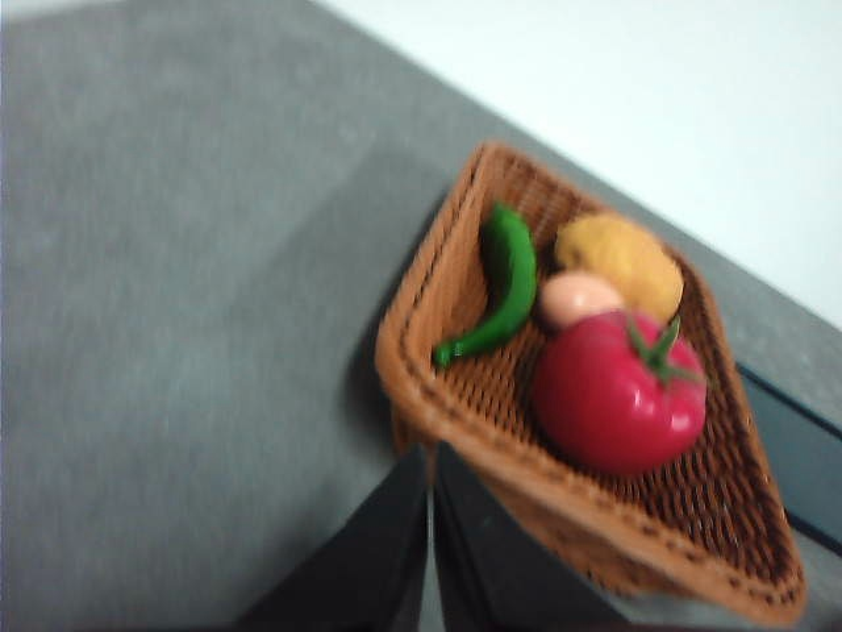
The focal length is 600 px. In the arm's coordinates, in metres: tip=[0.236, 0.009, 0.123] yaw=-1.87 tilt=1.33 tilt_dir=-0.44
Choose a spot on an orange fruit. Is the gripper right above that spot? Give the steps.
Orange fruit: pixel (621, 261)
Where the gripper would land: below the image
Error right in the image ≈ 0.160 m
Error up in the image ≈ 0.251 m
Image right, in the arm's axes = (cos(yaw), sin(yaw)) = (cos(-1.87), sin(-1.87)) = (-0.295, -0.956)
Image up, in the arm's axes = (-sin(yaw), cos(yaw)) = (0.956, -0.295)
Move = error right · image right + error up · image up = 0.160 · (-0.295, -0.956) + 0.251 · (0.956, -0.295) = (0.193, -0.227) m
Goal = tip + move = (0.236, 0.009) + (0.193, -0.227) = (0.429, -0.218) m
Length of the move = √(0.193² + (-0.227)²) = 0.298 m
Lined up (within 0.02 m)? 0.298 ≥ 0.02, so no
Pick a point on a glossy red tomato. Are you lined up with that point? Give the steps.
Glossy red tomato: pixel (619, 391)
Where the gripper would land: below the image
Error right in the image ≈ 0.115 m
Error up in the image ≈ 0.112 m
Image right, in the arm's axes = (cos(yaw), sin(yaw)) = (cos(-1.87), sin(-1.87)) = (-0.295, -0.956)
Image up, in the arm's axes = (-sin(yaw), cos(yaw)) = (0.956, -0.295)
Move = error right · image right + error up · image up = 0.115 · (-0.295, -0.956) + 0.112 · (0.956, -0.295) = (0.073, -0.143) m
Goal = tip + move = (0.236, 0.009) + (0.073, -0.143) = (0.309, -0.134) m
Length of the move = √(0.073² + (-0.143)²) = 0.161 m
Lined up (within 0.02 m)? 0.161 ≥ 0.02, so no
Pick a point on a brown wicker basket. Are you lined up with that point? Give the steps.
Brown wicker basket: pixel (434, 395)
Where the gripper would land: below the image
Error right in the image ≈ 0.026 m
Error up in the image ≈ 0.071 m
Image right, in the arm's axes = (cos(yaw), sin(yaw)) = (cos(-1.87), sin(-1.87)) = (-0.295, -0.956)
Image up, in the arm's axes = (-sin(yaw), cos(yaw)) = (0.956, -0.295)
Move = error right · image right + error up · image up = 0.026 · (-0.295, -0.956) + 0.071 · (0.956, -0.295) = (0.060, -0.046) m
Goal = tip + move = (0.236, 0.009) + (0.060, -0.046) = (0.296, -0.037) m
Length of the move = √(0.060² + (-0.046)²) = 0.076 m
Lined up (within 0.02 m)? 0.076 ≥ 0.02, so no
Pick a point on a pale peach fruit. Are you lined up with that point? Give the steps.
Pale peach fruit: pixel (575, 298)
Where the gripper would land: below the image
Error right in the image ≈ 0.129 m
Error up in the image ≈ 0.213 m
Image right, in the arm's axes = (cos(yaw), sin(yaw)) = (cos(-1.87), sin(-1.87)) = (-0.295, -0.956)
Image up, in the arm's axes = (-sin(yaw), cos(yaw)) = (0.956, -0.295)
Move = error right · image right + error up · image up = 0.129 · (-0.295, -0.956) + 0.213 · (0.956, -0.295) = (0.166, -0.186) m
Goal = tip + move = (0.236, 0.009) + (0.166, -0.186) = (0.402, -0.177) m
Length of the move = √(0.166² + (-0.186)²) = 0.249 m
Lined up (within 0.02 m)? 0.249 ≥ 0.02, so no
